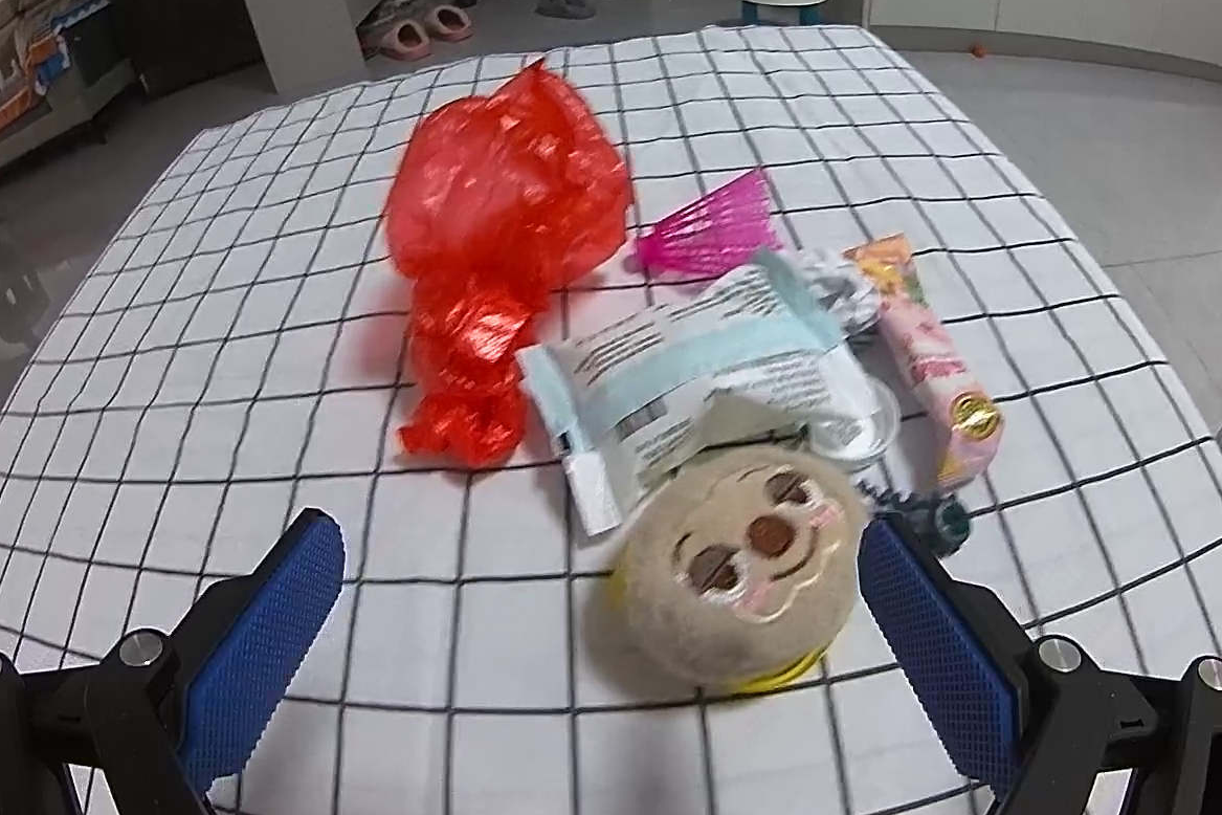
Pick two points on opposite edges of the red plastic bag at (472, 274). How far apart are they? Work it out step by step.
Real span ~ 12.3 cm
Edges: (418, 379), (571, 86)
Span in the image = sqrt((571 - 418)**2 + (379 - 86)**2) = 331 px
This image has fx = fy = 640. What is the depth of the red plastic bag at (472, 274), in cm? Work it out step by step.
Distance = focal length * real span / span in the image = 640 * 12.3 / 331 = 23.8 cm
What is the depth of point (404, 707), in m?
0.174
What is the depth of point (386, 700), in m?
0.176
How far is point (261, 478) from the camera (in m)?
0.245
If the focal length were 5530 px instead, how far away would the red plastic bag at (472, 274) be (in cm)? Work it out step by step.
Distance = focal length * real span / span in the image = 5530 * 12.3 / 331 = 205.5 cm
